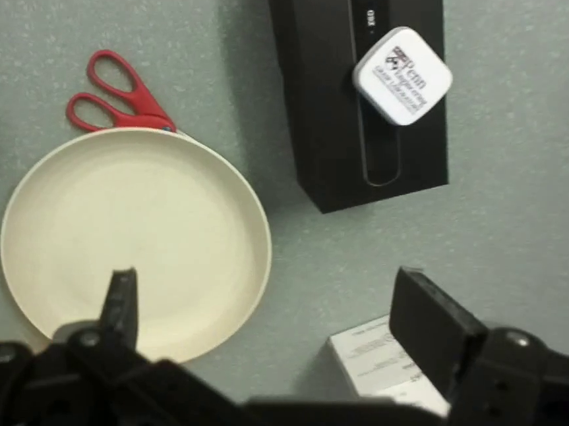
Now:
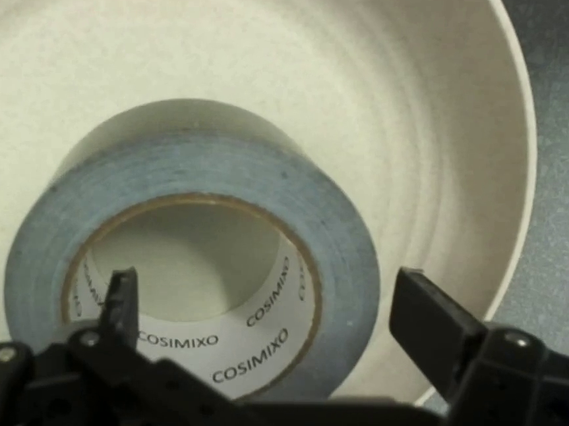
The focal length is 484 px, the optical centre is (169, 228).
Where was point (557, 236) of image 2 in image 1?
[295, 276]
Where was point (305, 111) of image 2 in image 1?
[198, 215]
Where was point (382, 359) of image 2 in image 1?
[219, 317]
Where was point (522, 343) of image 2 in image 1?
on the gripper
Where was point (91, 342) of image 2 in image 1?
on the gripper
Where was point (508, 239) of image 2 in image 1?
[262, 274]
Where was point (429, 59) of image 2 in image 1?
[240, 207]
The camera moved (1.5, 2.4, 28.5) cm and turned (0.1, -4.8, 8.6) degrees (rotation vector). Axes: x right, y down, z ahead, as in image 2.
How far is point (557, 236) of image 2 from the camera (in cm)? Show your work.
Match in image 1: (295, 276)
Lens distortion: small
Without the rotation = (295, 276) rotated by (-0.1, 4.8, -8.6) degrees = (345, 255)
Disparity in x = 345 - 557 = -212 px
Pixels from centre = 345 - 169 = 176 px
Depth = (focal length * move right - pixels from centre * move ahead) / disparity = (484 * 1.5 - 176 * 28.5) / (-212) = (726 - 5016) / (-212) = -4290 / (-212) = 20.2 cm
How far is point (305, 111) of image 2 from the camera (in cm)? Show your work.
Match in image 1: (198, 215)
Lens distortion: small
Without the rotation = (198, 215) rotated by (-0.1, 4.8, -8.6) degrees = (237, 208)
Disparity in y = 208 - 111 = 97 px
Pixels from centre = 208 - 228 = -20 px
Depth = (focal length * move down - pixels from centre * move ahead) / disparity = (484 * 2.4 - (-20) * 28.5) / 97 = (1161.6 - (-570)) / 97 = 1731.6 / 97 = 17.9 cm
